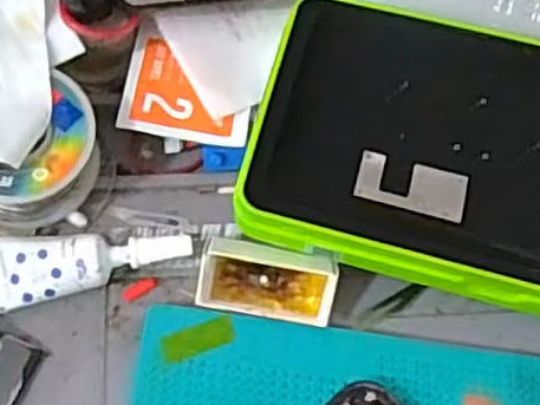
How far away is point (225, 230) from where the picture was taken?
314 mm

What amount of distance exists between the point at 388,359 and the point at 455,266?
0.137ft

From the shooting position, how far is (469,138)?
308mm

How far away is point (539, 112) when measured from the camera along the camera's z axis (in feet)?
1.029

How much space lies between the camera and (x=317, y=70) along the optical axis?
30.9 cm

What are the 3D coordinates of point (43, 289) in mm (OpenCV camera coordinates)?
(-81, 31, 288)

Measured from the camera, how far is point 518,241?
0.291 m

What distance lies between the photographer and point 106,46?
1.010 feet

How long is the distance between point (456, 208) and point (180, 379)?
0.115 metres

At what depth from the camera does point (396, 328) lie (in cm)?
30.5

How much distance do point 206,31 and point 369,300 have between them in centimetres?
12.5

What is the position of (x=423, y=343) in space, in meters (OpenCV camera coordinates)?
(0.055, 0.051, 0.299)

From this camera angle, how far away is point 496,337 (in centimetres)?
30.5

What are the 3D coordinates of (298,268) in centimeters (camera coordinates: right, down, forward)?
(1.0, 2.3, 29.2)

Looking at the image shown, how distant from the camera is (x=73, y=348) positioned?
28.9cm
